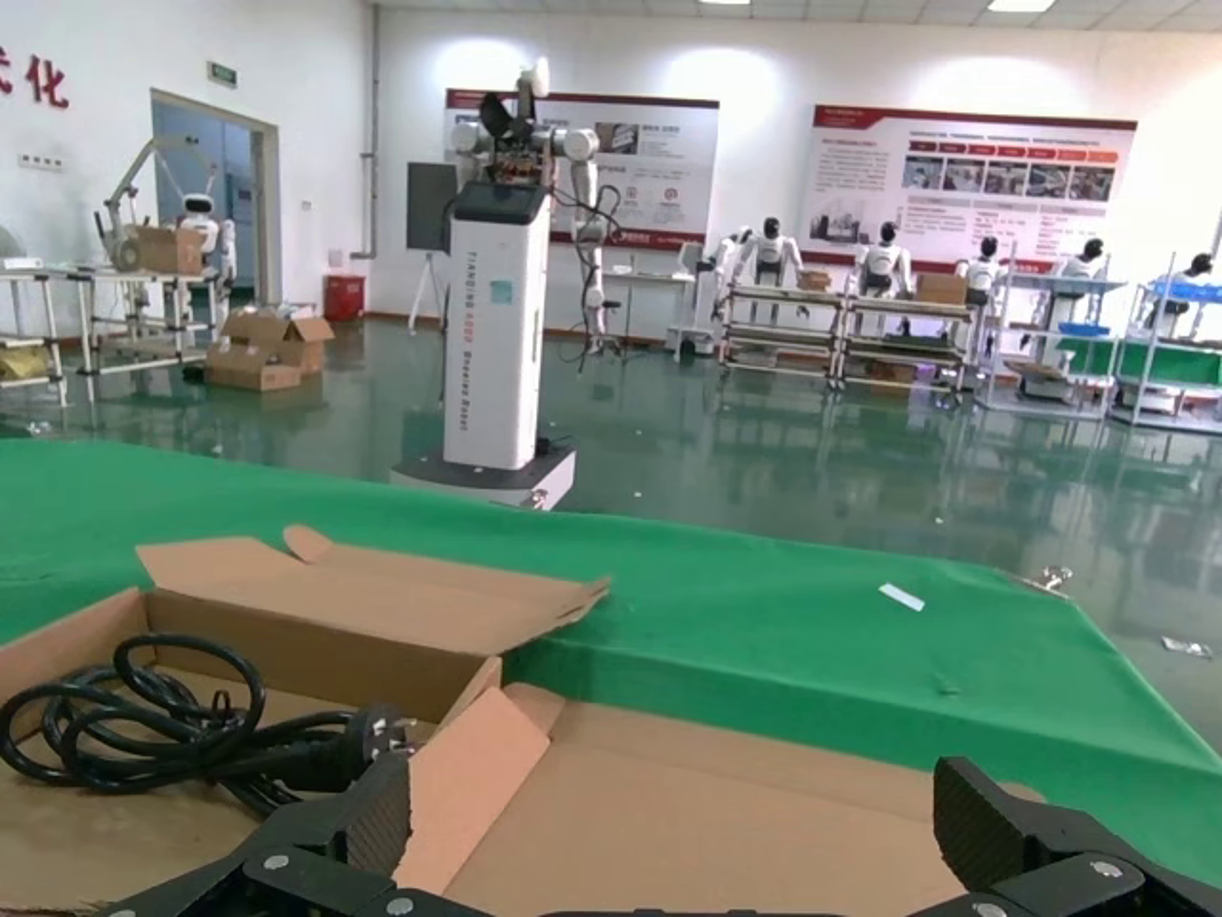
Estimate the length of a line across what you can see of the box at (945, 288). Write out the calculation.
Actual span ≈ 34.1 cm
Opposite edges: (918, 286), (965, 291)
Span in the image = √((965 − 918)² + (291 − 286)²) = 47 px
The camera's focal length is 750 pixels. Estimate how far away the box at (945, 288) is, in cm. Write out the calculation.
Depth = focal length × actual span ÷ span in the image = 750 × 34.1 ÷ 47 = 544.1 cm
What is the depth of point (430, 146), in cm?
675.7
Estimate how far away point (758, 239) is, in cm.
614.9
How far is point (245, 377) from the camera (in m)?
4.75
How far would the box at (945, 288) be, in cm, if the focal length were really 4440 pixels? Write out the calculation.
Depth = focal length × actual span ÷ span in the image = 4440 × 34.1 ÷ 47 = 3221.4 cm
